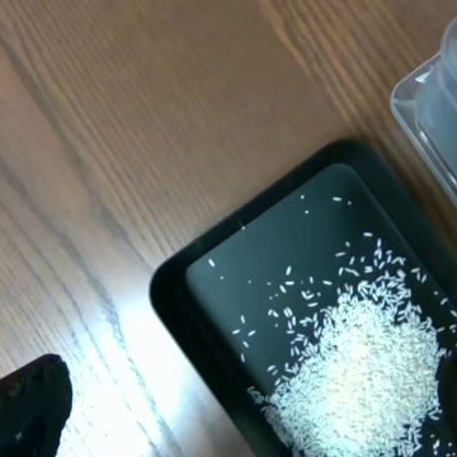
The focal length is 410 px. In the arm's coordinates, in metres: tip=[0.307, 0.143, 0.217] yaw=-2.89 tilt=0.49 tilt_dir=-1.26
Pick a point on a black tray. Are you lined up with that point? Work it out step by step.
Black tray: at (288, 230)
Spot straight below the gripper: (258, 280)
Gap right in the picture ~ 0.023 m
Gap up in the picture ~ 0.040 m
Picture right, in the arm's axes = (cos(yaw), sin(yaw)) = (cos(-2.89), sin(-2.89)) = (-0.969, -0.249)
Picture up, in the arm's axes = (-sin(yaw), cos(yaw)) = (0.249, -0.969)
Move = gap right * picture right + gap up * picture up = 0.023 * (-0.969, -0.249) + 0.040 * (0.249, -0.969) = (-0.012, -0.044) m
Goal = tip + move = (0.307, 0.143) + (-0.012, -0.044) = (0.295, 0.099) m
Length of the move = sqrt((-0.012)**2 + (-0.044)**2) = 0.046 m
Lined up (within 0.02 m)? 0.046 >= 0.02, so no
